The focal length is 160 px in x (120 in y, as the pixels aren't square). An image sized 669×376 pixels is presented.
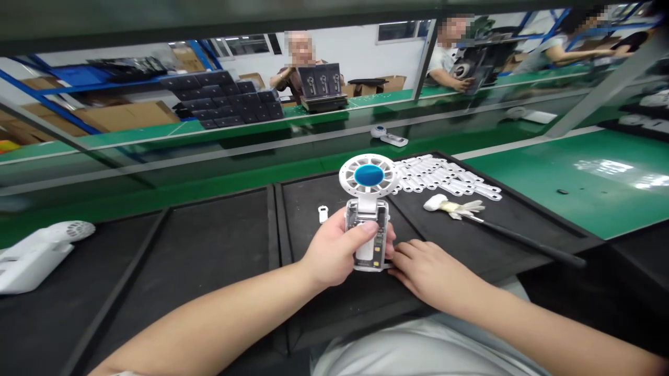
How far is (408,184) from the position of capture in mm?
445

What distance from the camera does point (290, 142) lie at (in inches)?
41.63

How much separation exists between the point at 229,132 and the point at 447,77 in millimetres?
1703

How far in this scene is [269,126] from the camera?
104.8cm

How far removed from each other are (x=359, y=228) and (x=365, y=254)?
48mm

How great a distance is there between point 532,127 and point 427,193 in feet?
2.761

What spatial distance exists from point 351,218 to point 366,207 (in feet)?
0.080

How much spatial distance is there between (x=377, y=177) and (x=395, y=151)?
564 millimetres

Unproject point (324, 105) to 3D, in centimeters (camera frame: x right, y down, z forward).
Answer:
(-9.4, -66.5, 102.0)

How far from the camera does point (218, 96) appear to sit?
87.1cm

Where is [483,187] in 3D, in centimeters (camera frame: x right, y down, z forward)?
(36.8, 0.8, 41.6)

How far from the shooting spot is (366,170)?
158mm

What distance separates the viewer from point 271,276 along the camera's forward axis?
0.622ft

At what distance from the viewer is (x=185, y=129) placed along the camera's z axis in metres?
0.999

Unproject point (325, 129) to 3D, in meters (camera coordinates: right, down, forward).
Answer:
(-0.110, -0.565, 1.243)

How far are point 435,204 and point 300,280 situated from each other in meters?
0.328

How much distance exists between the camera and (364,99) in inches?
49.67

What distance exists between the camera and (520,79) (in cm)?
158.0
